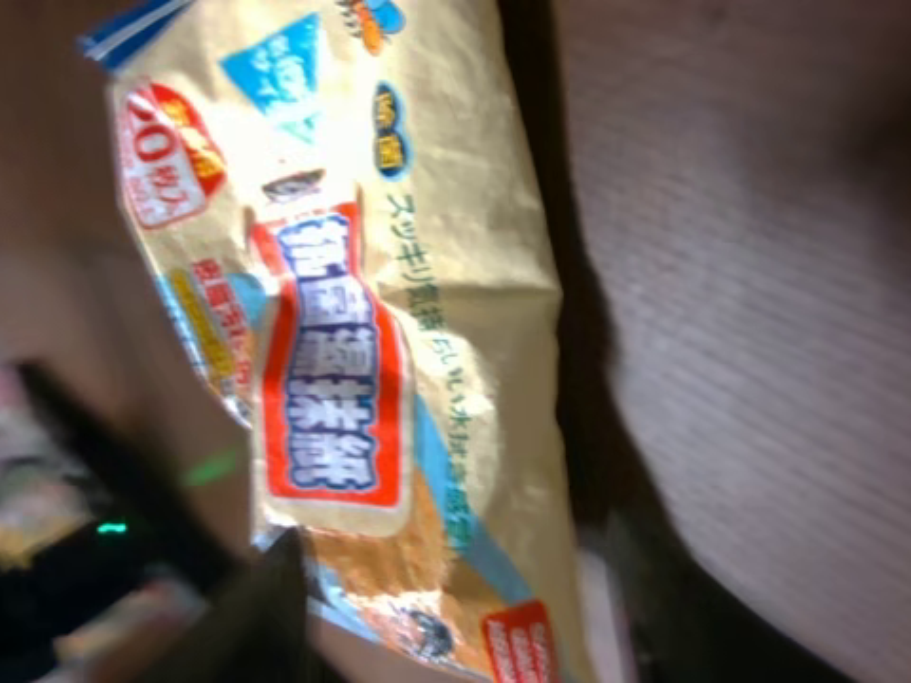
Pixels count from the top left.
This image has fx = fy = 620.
gap fingertips the packet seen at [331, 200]	0.096 m
